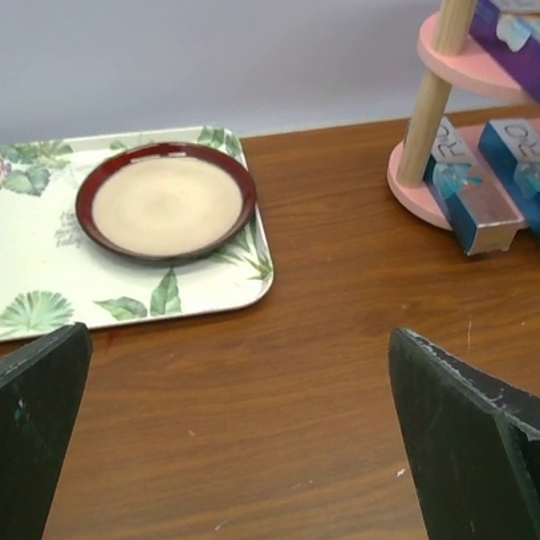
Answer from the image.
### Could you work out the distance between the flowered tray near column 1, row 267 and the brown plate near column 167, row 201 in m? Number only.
0.191

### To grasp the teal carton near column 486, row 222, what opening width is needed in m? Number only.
0.063

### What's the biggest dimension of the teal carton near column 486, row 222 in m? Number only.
0.143

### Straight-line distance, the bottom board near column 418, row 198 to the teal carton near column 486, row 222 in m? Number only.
0.098

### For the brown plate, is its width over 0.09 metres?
yes

